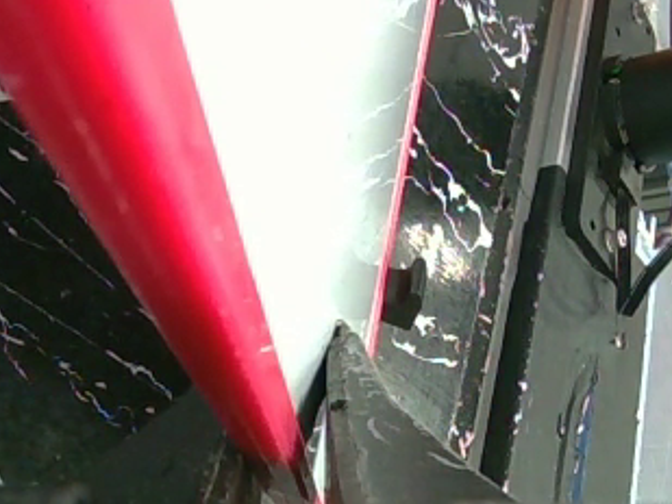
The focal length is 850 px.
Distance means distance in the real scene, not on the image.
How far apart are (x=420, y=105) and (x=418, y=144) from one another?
0.70 inches

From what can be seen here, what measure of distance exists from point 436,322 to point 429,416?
0.121 ft

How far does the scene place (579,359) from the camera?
0.425 meters

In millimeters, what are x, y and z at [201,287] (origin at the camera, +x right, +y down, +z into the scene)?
(-10, 3, 62)

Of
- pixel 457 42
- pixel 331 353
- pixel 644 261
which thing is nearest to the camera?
pixel 331 353

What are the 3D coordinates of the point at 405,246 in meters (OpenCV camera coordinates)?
(0.027, -0.002, 0.329)

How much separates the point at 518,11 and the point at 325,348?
0.337 meters

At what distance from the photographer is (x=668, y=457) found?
0.503 metres

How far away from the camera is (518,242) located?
404mm

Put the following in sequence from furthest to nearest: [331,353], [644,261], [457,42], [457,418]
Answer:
[644,261], [457,42], [457,418], [331,353]

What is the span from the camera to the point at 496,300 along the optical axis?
1.251 feet

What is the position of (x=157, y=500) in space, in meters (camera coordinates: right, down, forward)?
(-0.016, 0.023, 0.077)

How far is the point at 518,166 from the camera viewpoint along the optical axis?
413 mm

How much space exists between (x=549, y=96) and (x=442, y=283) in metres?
0.149

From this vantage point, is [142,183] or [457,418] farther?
[457,418]

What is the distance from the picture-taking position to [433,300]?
1.116ft

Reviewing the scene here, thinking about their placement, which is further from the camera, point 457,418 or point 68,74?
point 457,418

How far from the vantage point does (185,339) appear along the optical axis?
6.8 cm

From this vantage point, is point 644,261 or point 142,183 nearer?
point 142,183

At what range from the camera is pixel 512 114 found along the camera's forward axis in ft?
1.357

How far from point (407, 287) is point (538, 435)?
120mm

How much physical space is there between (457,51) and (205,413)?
30.4 centimetres

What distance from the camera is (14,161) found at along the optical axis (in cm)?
20.2
